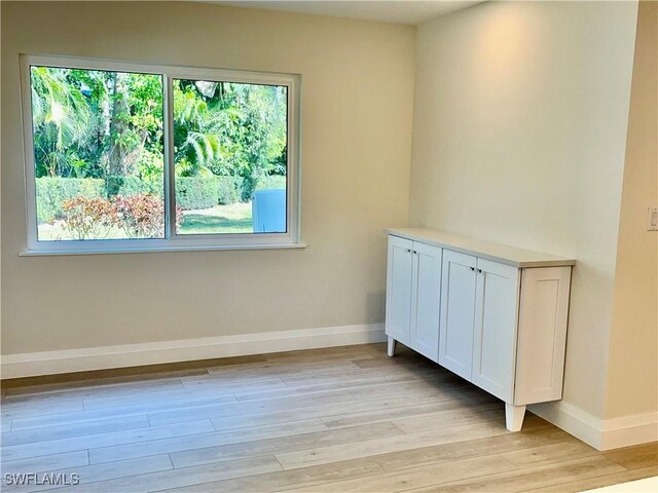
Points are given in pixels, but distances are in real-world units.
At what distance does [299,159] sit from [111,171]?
4.30ft

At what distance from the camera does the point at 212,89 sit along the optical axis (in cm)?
402

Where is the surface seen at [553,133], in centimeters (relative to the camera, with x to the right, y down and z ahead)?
(123, -62, 313)

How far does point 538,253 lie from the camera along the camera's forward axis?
10.4 ft

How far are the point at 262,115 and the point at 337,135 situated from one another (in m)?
0.58

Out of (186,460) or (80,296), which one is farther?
(80,296)

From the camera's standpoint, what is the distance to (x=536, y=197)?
10.7ft

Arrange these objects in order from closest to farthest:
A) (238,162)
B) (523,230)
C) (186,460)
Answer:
1. (186,460)
2. (523,230)
3. (238,162)

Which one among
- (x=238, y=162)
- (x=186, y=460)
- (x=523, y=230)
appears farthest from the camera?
(x=238, y=162)

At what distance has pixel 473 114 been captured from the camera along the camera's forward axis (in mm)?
3797

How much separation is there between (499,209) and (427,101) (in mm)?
1177

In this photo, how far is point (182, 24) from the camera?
3.81 meters

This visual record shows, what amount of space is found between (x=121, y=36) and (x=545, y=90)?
262 centimetres

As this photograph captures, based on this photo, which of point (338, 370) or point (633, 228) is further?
point (338, 370)

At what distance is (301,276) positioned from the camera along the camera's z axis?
4359 mm

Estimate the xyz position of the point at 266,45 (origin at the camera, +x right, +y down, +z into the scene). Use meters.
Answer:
(-0.44, -1.41, 4.04)

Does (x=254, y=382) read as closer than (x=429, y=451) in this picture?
No

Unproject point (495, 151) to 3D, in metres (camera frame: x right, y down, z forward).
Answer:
(1.05, -0.60, 3.61)

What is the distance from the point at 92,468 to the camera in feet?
8.52

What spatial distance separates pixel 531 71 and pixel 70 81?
2.84 m

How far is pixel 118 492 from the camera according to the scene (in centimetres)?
241

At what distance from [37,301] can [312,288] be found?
1.89 m

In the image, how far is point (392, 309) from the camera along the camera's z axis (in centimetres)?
417
